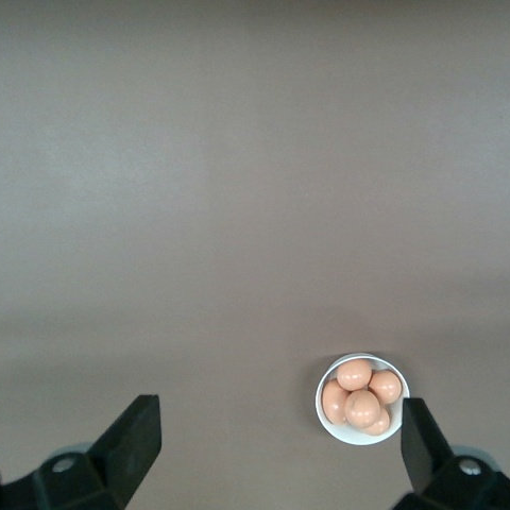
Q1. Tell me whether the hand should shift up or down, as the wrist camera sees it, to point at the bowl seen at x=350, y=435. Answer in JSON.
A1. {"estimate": "down"}

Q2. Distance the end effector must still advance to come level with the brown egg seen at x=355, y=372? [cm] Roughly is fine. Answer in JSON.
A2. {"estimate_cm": 33}

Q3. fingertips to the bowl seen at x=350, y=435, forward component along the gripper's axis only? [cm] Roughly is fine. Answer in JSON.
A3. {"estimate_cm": 34}

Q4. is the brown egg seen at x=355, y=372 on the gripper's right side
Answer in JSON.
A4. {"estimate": true}

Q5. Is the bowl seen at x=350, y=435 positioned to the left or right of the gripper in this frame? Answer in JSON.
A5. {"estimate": "right"}

